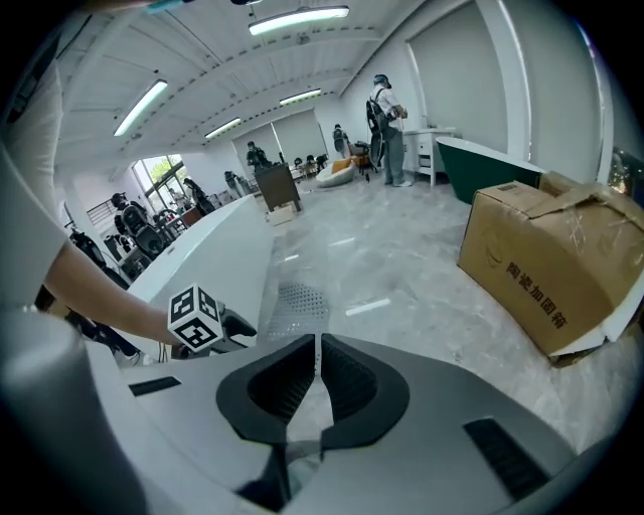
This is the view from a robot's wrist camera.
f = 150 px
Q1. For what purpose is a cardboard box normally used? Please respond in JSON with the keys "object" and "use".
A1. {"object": "cardboard box", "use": "packing, storing or transporting goods"}

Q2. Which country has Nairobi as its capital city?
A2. Nairobi is the capital city of Kenya.

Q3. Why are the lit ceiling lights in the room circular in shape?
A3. The lit ceiling lights are not circular; they are long and narrow.

Q4. Let me know the depth of the point at <330, 267>. Measure in centimetres. No need to be exact.
A4. 111 centimetres

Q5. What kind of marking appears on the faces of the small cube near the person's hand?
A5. Black-and-white square fiducial patterns

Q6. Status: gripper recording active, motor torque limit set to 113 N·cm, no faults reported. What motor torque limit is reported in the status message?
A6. 113 N·cm

